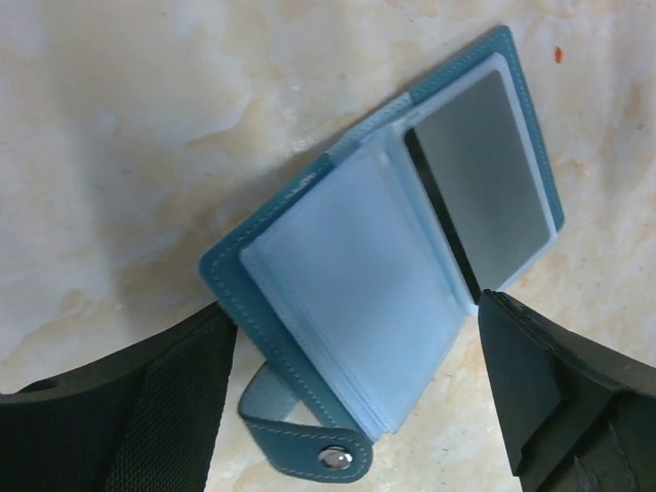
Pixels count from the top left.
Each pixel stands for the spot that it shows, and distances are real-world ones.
How far is the point at (467, 466) from the point at (368, 275)?
15.0 centimetres
Which has the larger distance to the camera, the point at (108, 40) or the point at (532, 438)?
the point at (108, 40)
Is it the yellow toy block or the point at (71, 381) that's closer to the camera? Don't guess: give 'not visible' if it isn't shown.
not visible
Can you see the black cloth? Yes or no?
no
Locate the dark grey credit card with one point. Don't guess: give 'not visible' if it isn't shown.
(492, 179)
